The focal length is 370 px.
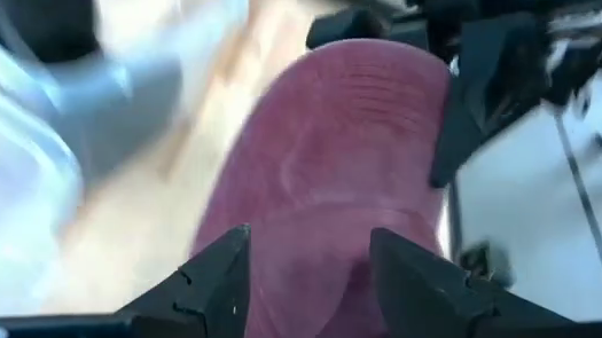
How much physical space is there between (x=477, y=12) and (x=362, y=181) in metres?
0.13

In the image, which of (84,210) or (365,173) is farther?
(84,210)

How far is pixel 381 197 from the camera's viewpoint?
143 mm

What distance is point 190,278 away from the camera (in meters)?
0.07

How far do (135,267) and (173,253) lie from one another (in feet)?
0.11

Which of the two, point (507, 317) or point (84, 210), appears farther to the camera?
point (84, 210)

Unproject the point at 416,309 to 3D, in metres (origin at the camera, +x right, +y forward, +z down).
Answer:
(0.025, 0.080, 0.030)

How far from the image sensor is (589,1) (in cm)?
18.0

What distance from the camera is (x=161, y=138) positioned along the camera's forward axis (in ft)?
1.30

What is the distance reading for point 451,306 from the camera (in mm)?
67

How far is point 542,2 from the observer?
189 mm

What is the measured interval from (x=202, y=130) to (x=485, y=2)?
31.4 centimetres

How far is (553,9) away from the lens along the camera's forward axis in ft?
0.60

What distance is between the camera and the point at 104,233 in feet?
1.03

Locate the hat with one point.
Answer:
[336,186]

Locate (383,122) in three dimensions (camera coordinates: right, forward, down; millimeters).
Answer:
(34, 158, -20)

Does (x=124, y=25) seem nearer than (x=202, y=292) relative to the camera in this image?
No

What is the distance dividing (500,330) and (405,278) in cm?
2.9
